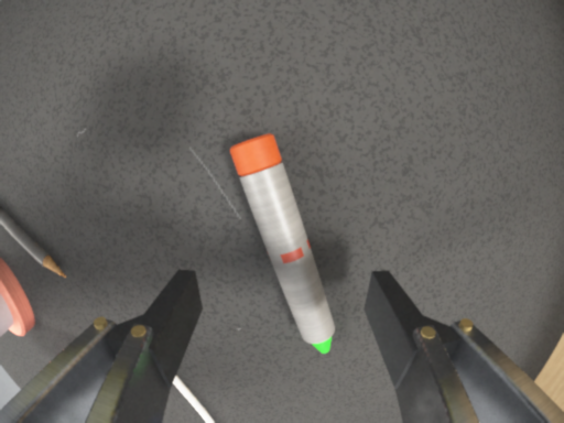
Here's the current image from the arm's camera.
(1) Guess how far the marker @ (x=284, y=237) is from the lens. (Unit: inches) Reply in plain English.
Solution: Roughly 3.8in.
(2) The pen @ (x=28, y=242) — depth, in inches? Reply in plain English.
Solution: Somewhere near 4.5in.
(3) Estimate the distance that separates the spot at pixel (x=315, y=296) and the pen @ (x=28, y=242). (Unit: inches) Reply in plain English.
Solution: Best guess: 7.8in.
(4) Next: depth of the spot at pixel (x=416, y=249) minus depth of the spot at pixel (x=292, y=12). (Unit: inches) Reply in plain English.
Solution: Estimated 1.2in.
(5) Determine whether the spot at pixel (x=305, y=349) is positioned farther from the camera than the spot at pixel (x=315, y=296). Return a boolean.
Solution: True
